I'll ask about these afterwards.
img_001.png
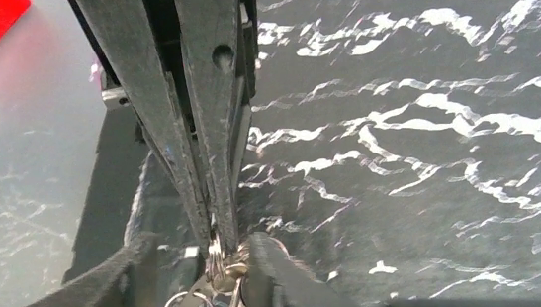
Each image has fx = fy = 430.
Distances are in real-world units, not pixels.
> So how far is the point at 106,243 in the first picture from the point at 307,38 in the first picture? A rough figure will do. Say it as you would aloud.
two hundred eighty-eight millimetres
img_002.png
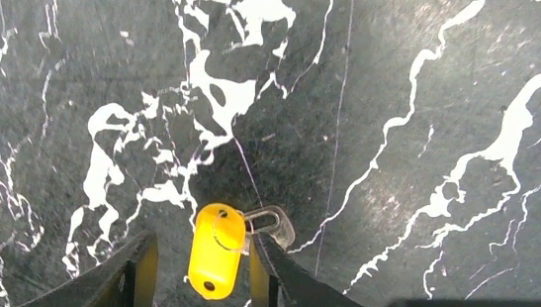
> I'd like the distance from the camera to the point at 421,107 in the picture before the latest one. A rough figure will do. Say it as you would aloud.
three hundred eighty-nine millimetres
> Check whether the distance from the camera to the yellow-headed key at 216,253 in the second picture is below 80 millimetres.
no
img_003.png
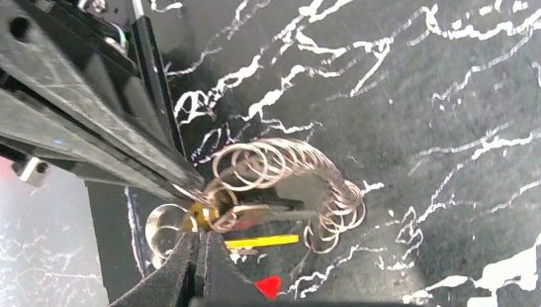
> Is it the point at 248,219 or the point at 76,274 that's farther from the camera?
the point at 76,274
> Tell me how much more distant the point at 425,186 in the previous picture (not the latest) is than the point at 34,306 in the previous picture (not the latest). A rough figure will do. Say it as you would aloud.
ninety millimetres
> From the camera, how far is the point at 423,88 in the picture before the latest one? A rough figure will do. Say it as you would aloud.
one hundred fifty-seven millimetres
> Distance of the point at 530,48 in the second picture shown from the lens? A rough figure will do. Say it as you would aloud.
one hundred fifty millimetres
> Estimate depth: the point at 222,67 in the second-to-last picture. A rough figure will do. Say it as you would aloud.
one hundred sixty-three millimetres
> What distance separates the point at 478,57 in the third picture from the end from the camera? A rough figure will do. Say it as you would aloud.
four hundred ten millimetres
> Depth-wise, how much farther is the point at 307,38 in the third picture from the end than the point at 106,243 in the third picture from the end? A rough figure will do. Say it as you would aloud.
one hundred eight millimetres
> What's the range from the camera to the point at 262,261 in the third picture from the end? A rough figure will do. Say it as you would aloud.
one hundred eight millimetres
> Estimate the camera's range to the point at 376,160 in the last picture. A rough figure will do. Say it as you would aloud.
two hundred seventy millimetres
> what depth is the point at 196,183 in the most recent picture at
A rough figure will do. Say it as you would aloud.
one hundred fifty-three millimetres
